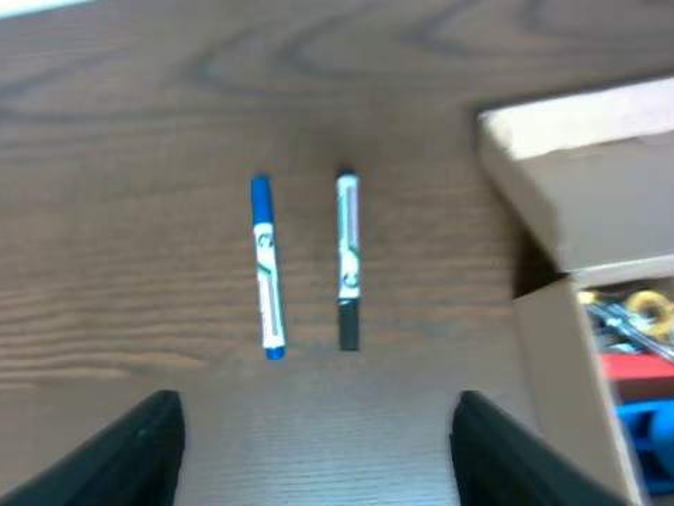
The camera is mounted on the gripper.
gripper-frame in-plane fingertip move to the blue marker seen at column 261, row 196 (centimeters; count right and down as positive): -4.1, 4.5
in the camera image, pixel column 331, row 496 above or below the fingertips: below
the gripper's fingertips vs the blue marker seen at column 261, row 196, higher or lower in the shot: lower
